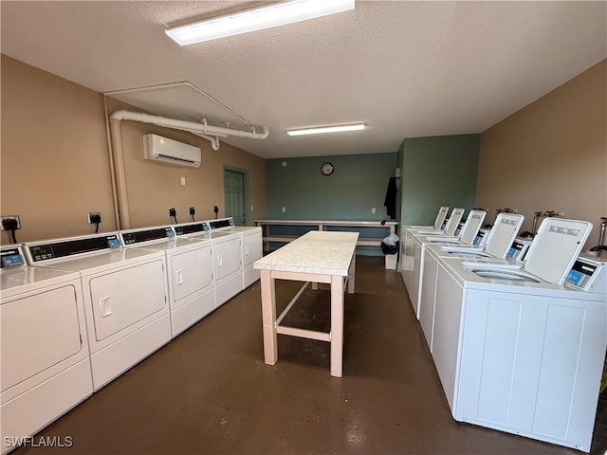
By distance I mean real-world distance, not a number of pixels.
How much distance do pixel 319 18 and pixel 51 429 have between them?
9.95 ft

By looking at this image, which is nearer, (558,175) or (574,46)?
(574,46)

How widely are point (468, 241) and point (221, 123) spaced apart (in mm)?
3645

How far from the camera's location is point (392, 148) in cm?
528

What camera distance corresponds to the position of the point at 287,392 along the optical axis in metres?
1.82

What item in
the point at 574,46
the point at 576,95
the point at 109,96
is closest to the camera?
the point at 574,46

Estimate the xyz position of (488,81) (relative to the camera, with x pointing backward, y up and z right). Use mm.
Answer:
(-2229, 1343, 1700)

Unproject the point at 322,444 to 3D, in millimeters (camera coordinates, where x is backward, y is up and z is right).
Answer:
(-1427, -1272, 114)

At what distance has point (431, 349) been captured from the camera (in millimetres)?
2227

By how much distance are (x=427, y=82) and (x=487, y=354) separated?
7.46 ft

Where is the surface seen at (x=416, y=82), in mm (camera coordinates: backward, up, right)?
(-2279, 1356, 1063)

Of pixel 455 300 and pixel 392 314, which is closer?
pixel 455 300

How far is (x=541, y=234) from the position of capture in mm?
1751

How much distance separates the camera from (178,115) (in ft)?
10.6

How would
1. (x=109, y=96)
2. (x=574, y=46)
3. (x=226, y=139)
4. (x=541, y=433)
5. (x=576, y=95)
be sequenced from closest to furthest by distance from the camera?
(x=541, y=433), (x=574, y=46), (x=576, y=95), (x=109, y=96), (x=226, y=139)

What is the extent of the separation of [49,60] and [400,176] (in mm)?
4905

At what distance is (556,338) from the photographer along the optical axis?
4.42 ft

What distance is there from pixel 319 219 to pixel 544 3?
5.04 metres

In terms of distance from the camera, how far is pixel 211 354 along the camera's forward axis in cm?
227

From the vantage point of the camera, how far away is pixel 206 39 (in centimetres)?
160

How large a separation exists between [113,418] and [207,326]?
1.16 meters

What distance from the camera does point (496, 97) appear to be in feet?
8.47

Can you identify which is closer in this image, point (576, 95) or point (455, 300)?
point (455, 300)
